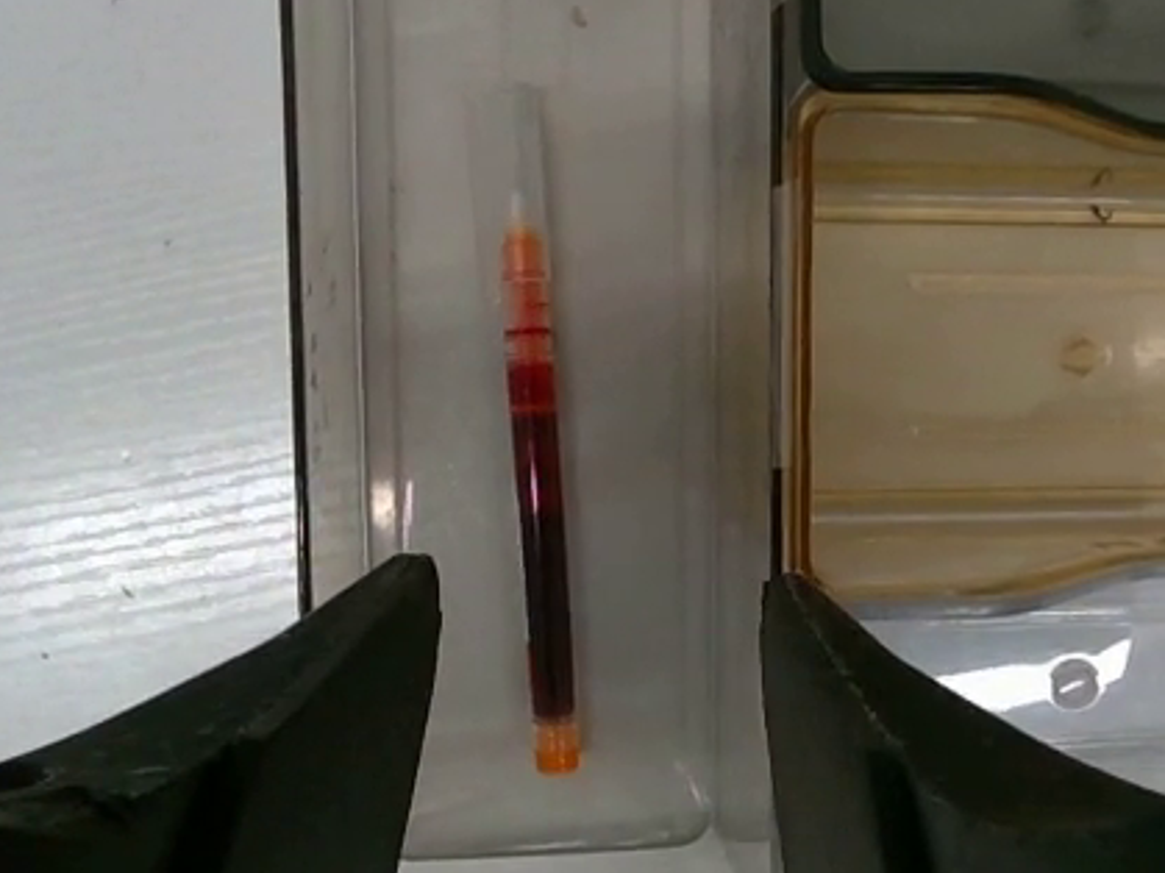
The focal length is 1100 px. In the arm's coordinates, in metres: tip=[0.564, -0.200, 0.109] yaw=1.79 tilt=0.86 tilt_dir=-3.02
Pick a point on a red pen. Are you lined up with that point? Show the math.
Red pen: at (529, 332)
Going straight down, the gripper lands at: (563, 535)
Gap right in the picture ≈ -0.007 m
Gap up in the picture ≈ 0.042 m
Picture right, in the arm's axes = (cos(yaw), sin(yaw)) = (cos(1.79), sin(1.79)) = (-0.217, 0.976)
Picture up, in the arm's axes = (-sin(yaw), cos(yaw)) = (-0.976, -0.217)
Move = gap right × picture right + gap up × picture up = -0.007 × (-0.217, 0.976) + 0.042 × (-0.976, -0.217) = (-0.039, -0.016) m
Target = tip + move = (0.564, -0.200) + (-0.039, -0.016) = (0.525, -0.216) m
Length of the move = √((-0.039)² + (-0.016)²) = 0.042 m
Lined up (within 0.02 m)? 0.042 ≥ 0.02, so no
